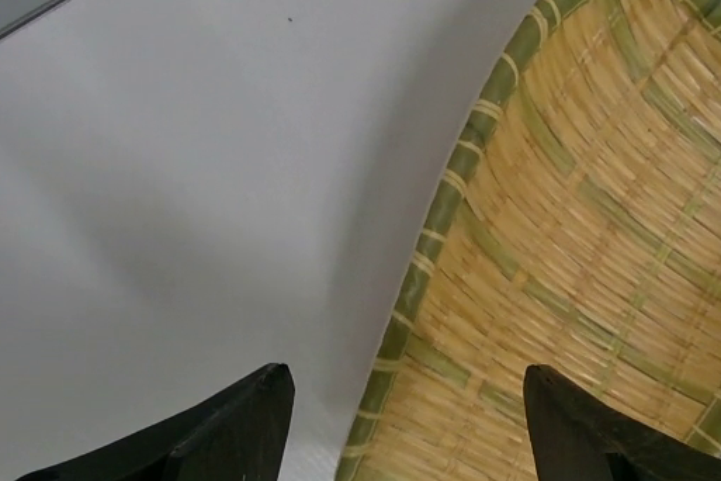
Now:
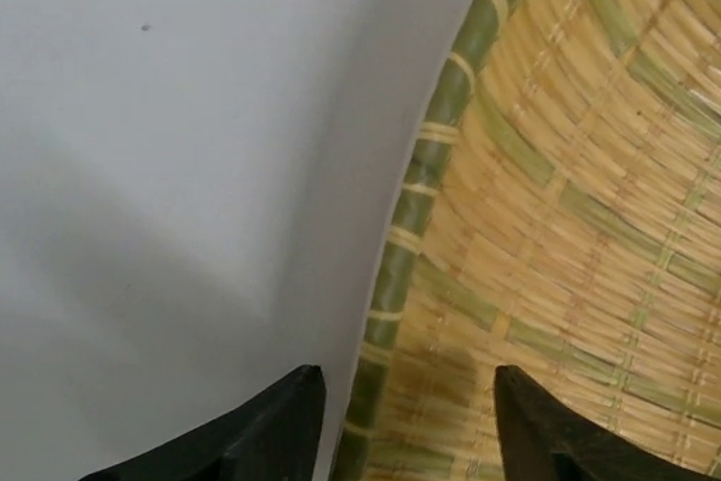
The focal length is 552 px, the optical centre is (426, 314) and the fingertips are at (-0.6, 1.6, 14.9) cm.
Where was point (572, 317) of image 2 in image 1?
[580, 287]
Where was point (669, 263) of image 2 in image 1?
[667, 258]
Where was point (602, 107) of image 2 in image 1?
[618, 120]
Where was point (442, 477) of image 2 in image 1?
[459, 386]
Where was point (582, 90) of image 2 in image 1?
[603, 104]
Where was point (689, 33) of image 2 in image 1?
[692, 70]
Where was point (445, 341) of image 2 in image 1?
[474, 276]
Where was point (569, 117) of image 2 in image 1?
[591, 124]
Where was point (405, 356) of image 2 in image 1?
[443, 275]
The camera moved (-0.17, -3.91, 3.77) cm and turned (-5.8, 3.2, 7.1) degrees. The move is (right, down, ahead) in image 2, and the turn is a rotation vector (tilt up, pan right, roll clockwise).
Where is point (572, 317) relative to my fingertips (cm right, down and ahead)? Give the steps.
Match in image 1: (580, 287)
Lens distortion: small
With the camera's turn undone = (580, 287) rotated by (5.8, -3.2, -7.1) degrees = (541, 214)
Parallax in y = 214 − 317 = -103 px
Pixels from centre = 214 − 314 = -100 px
Depth = (focal length × move down − pixels from centre × move ahead) ÷ parallax = (552 × (-3.91) − (-100) × 3.77) ÷ (-103) = (-2158.32 − (-377)) ÷ (-103) = -1781.32 ÷ (-103) = 17.3 cm
Right of the camera = (x − centre x) × depth ÷ focal length = (572 − 426) × 17.3 ÷ 552 = 4.6 cm
Down from the camera = (y − centre y) × depth ÷ focal length = (317 − 314) × 17.3 ÷ 552 = 0.1 cm
From the fingertips = (right, down, depth) − fingertips = (4.6, 0.1, 17.3) − (-0.6, 1.6, 14.9) = (5.2, -1.5, 2.4) cm
Is that point where the fingertips would close? no
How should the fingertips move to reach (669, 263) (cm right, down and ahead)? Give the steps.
Match in image 1: (667, 258)
Lens distortion: small
With the camera's turn undone = (667, 258) rotated by (5.8, -3.2, -7.1) degrees = (623, 175)
Parallax in y = 175 − 263 = -88 px
Pixels from centre = 175 − 314 = -139 px
Depth = (focal length × move down − pixels from centre × move ahead) ÷ parallax = (552 × (-3.91) − (-139) × 3.77) ÷ (-88) = (-2158.32 − (-524.03)) ÷ (-88) = -1634.29 ÷ (-88) = 18.6 cm
Right of the camera = (x − centre x) × depth ÷ focal length = (669 − 426) × 18.6 ÷ 552 = 8.2 cm
Down from the camera = (y − centre y) × depth ÷ focal length = (263 − 314) × 18.6 ÷ 552 = -1.7 cm
From the fingertips = (right, down, depth) − fingertips = (8.2, -1.7, 18.6) − (-0.6, 1.6, 14.9) = (8.8, -3.3, 3.7) cm
Is that point where the fingertips would close? no
